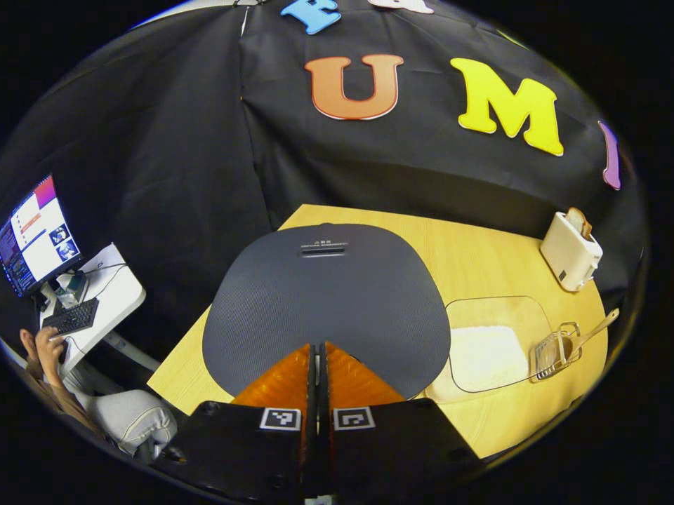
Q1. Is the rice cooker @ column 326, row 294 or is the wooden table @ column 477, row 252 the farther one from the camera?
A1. My answer is the wooden table.

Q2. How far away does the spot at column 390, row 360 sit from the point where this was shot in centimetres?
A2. The camera is 13.8 centimeters from the spot at column 390, row 360.

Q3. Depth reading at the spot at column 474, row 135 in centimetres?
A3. Around 43.1 centimeters.

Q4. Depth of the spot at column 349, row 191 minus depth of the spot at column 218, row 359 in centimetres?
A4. The spot at column 349, row 191 sits 56.3 centimeters further back.

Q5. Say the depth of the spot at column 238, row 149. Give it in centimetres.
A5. The spot at column 238, row 149 sits about 67.9 centimeters away.

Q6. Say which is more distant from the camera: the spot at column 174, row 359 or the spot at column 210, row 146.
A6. It's the spot at column 210, row 146.

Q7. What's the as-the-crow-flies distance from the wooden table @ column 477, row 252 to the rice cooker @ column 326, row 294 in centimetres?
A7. Just about 49.6 centimeters.

